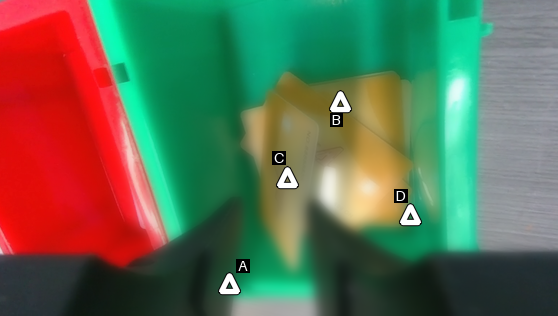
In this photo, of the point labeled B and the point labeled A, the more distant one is the point labeled B.
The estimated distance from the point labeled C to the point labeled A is 3.1 in.
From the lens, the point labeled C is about 6.9 in away.
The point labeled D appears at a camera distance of 7.1 in.
